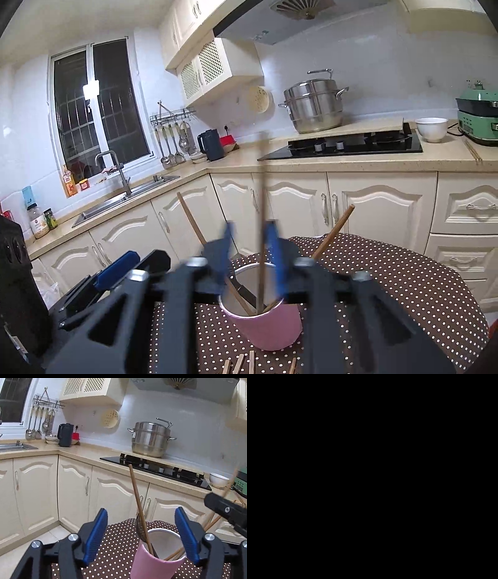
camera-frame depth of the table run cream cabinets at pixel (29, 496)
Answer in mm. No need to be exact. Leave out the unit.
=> 884
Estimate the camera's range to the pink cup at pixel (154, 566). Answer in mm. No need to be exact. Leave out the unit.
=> 164
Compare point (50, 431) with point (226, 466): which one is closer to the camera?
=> point (226, 466)
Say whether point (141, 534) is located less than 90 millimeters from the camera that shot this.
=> No.
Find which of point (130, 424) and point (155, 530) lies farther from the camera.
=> point (130, 424)
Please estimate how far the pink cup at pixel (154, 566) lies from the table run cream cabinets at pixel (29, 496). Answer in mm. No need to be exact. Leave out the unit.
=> 1074
